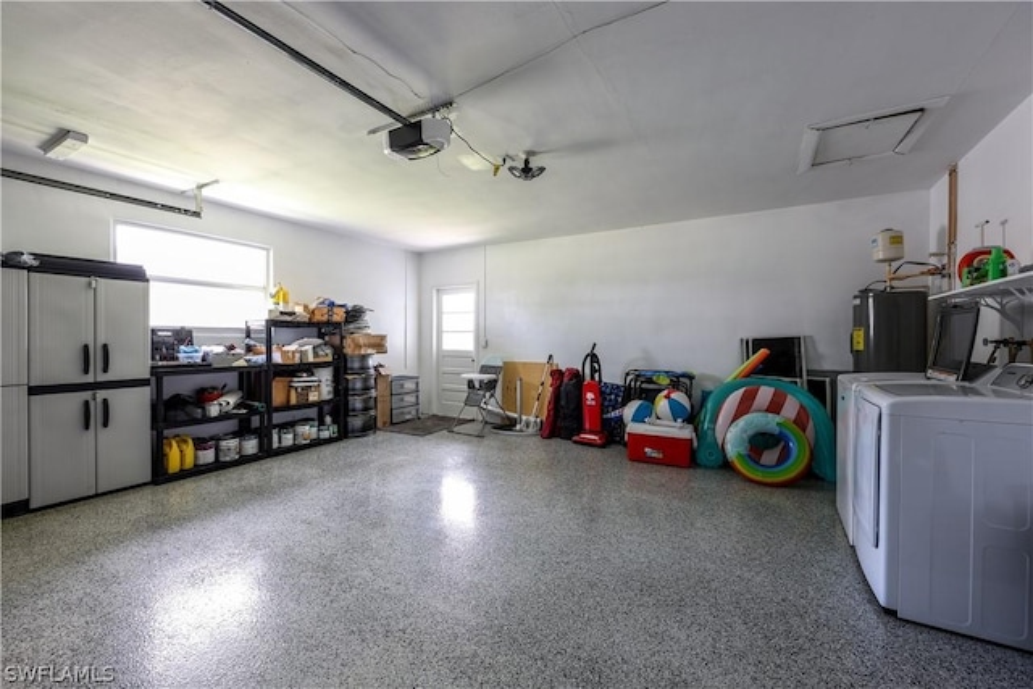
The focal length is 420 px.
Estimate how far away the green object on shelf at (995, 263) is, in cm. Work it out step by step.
Opposite edges: (996, 246), (997, 279)
True size ≈ 16.8 cm
Size in the image = √((997 − 996)² + (279 − 246)²) = 33 px
Distance from the camera = focal length × true size ÷ size in the image = 420 × 16.8 ÷ 33 = 213.8 cm
